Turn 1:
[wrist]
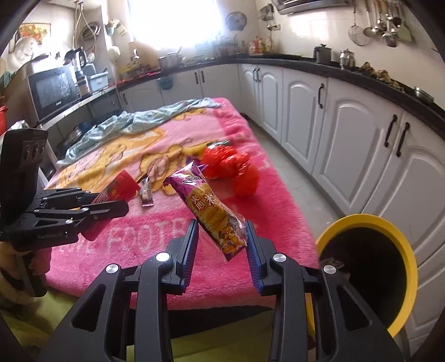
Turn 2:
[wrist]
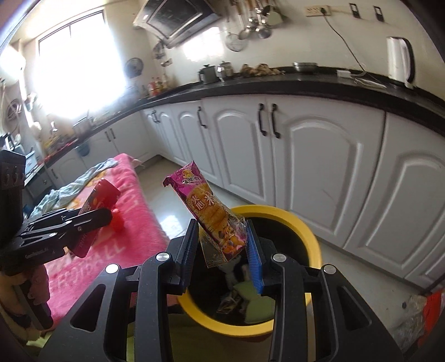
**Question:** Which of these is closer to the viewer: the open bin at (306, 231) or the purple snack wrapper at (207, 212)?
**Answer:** purple snack wrapper

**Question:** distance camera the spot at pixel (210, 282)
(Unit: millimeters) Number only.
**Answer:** 366

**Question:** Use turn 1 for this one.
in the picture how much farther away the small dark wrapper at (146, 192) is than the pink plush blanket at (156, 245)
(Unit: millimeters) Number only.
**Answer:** 76

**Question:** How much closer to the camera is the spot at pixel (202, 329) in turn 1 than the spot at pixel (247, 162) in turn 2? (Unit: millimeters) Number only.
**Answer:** 638

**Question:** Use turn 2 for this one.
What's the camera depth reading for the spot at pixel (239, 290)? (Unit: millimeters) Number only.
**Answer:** 364

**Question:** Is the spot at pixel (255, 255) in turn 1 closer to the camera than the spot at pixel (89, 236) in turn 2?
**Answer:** Yes

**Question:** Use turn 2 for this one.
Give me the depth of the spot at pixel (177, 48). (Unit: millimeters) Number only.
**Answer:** 1438

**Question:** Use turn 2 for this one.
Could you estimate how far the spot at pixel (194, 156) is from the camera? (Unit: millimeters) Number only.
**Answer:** 1231

